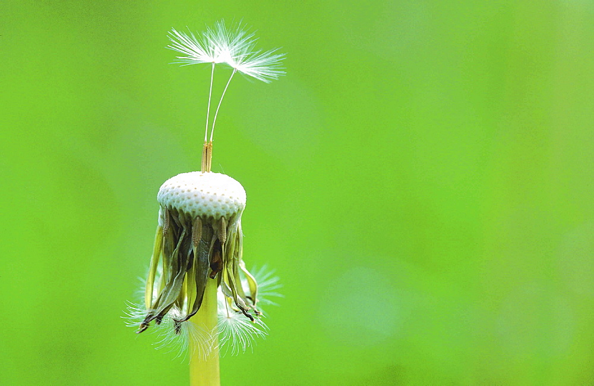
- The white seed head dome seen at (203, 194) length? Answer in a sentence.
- I'd say 0.011 m.
